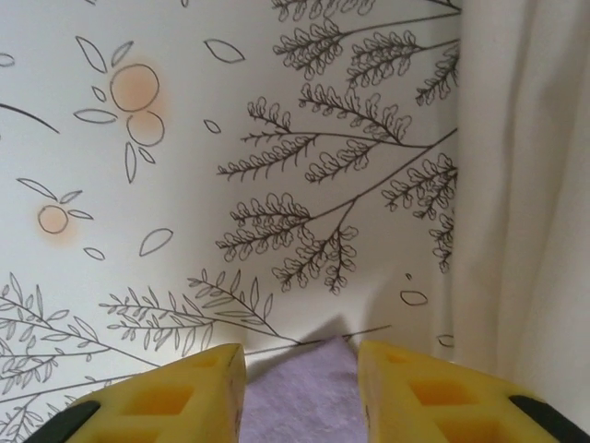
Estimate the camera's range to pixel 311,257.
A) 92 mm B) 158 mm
A
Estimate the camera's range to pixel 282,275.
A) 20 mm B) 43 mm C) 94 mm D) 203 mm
C
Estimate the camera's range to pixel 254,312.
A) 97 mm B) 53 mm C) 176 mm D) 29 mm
A
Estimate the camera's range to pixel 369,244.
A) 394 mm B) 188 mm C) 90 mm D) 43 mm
C
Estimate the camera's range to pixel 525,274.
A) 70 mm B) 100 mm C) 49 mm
A
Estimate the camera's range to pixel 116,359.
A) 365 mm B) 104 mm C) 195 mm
B
